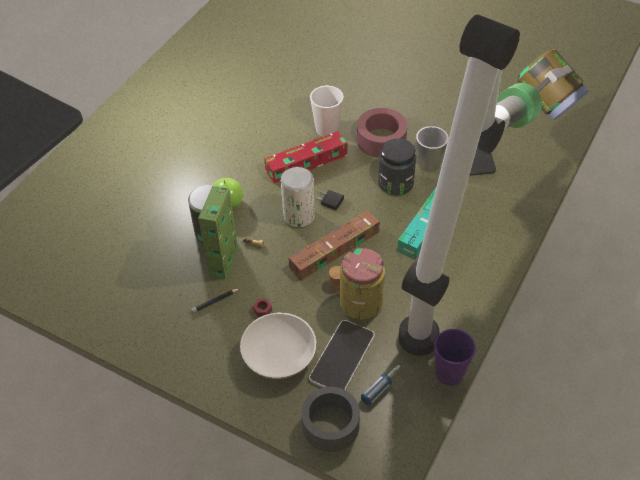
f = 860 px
Depth comparison of the nut @ 260,304 and the spot at pixel 178,48: the farther is the spot at pixel 178,48.
The estimated distance from the spot at pixel 382,52 to the nut @ 260,304 is 2.7 feet.
Along the camera's viewing axis, the spot at pixel 449,40 is 7.2 feet out.
The distance between the lens and the cup @ 453,351 is 5.2 feet.
Relative to the camera, the spot at pixel 223,235 sits at a depth of 5.5 feet.
